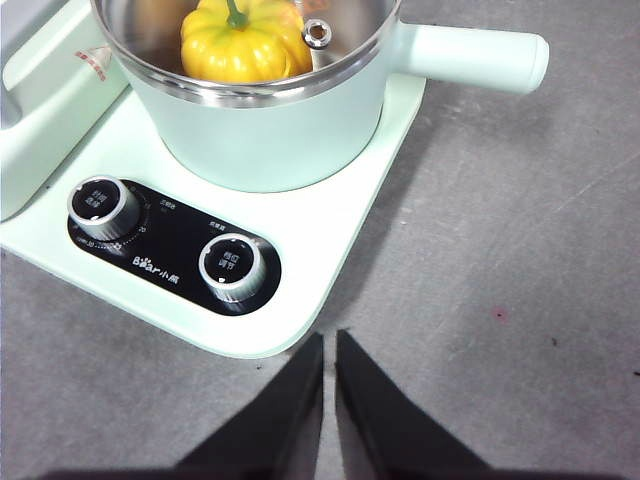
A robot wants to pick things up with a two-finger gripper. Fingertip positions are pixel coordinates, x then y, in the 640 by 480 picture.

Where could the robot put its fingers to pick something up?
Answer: [[186, 290], [279, 248]]

